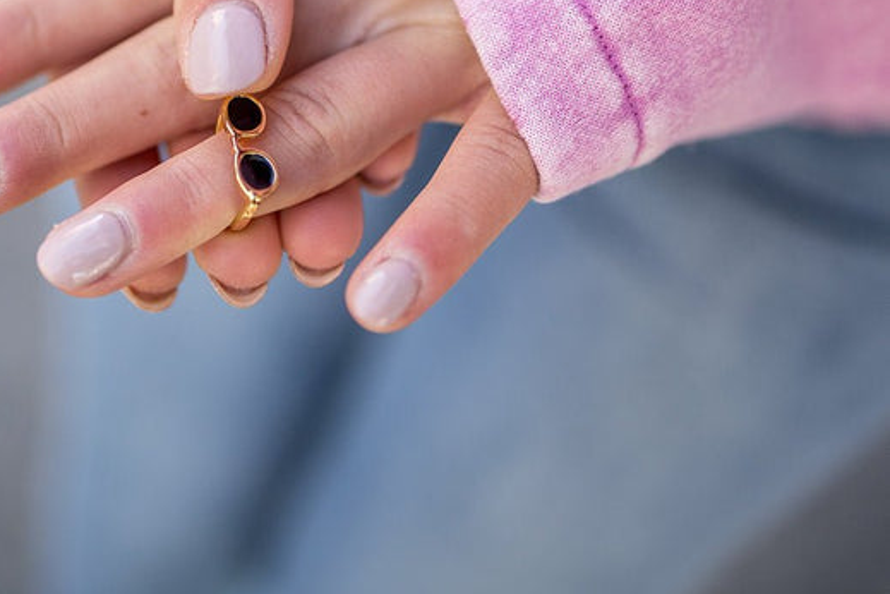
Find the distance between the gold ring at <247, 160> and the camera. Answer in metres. 0.504 metres
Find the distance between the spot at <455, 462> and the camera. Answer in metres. 0.722 metres
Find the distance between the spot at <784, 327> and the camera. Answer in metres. 0.658 metres
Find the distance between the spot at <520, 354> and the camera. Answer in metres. 0.696 metres
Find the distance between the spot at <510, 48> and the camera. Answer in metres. 0.499 metres
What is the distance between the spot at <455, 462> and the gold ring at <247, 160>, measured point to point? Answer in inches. 10.0 inches
